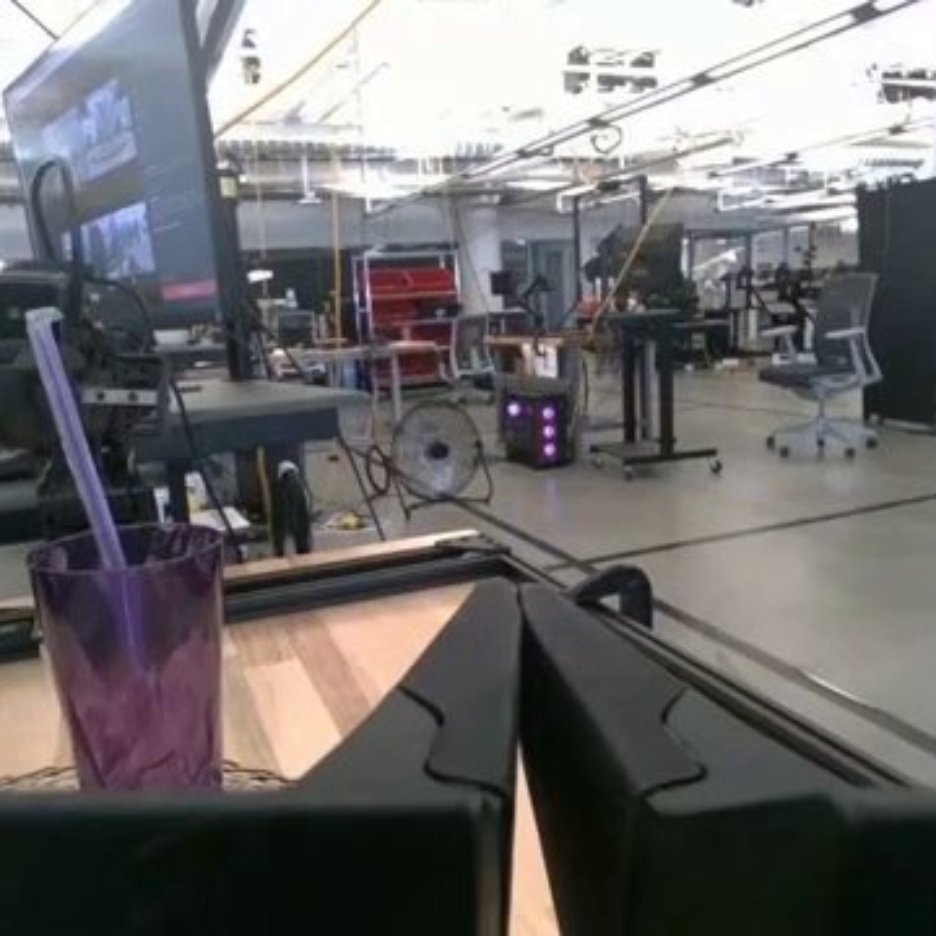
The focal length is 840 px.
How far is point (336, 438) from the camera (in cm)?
124.3
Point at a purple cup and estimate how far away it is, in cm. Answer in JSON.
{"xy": [131, 622], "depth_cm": 37.8}
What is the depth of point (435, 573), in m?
0.82
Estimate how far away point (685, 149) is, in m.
5.98
